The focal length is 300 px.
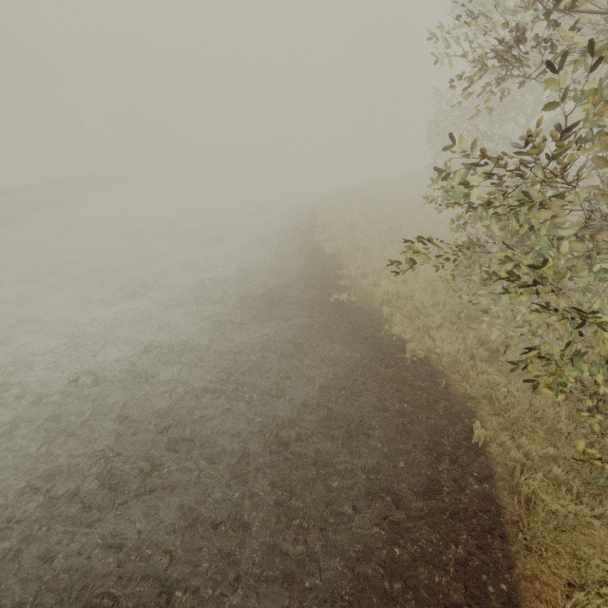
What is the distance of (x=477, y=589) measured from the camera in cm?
369

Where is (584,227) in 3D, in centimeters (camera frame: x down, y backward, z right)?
(-83, -329, 304)

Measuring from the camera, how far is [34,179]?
107ft

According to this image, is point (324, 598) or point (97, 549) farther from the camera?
point (97, 549)

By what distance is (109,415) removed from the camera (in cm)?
625

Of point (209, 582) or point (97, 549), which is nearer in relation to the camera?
point (209, 582)

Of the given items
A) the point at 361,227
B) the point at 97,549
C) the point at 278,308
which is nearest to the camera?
the point at 97,549

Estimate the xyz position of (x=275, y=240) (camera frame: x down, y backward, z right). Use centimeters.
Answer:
(-304, -1464, -135)

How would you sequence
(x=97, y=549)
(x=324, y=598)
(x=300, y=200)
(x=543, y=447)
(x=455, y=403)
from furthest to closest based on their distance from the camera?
1. (x=300, y=200)
2. (x=455, y=403)
3. (x=543, y=447)
4. (x=97, y=549)
5. (x=324, y=598)

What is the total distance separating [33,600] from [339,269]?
10347 millimetres

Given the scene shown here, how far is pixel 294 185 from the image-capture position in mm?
26812

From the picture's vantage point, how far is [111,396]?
6.70 meters

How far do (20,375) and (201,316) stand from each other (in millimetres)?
4464

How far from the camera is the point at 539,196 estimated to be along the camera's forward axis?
288 centimetres

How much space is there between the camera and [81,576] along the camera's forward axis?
4.01m

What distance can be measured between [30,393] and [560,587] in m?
9.95

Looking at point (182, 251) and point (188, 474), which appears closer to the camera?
point (188, 474)

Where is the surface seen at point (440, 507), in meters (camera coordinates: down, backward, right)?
(2.99, -4.46, 2.00)

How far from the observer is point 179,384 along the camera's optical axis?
6.91m
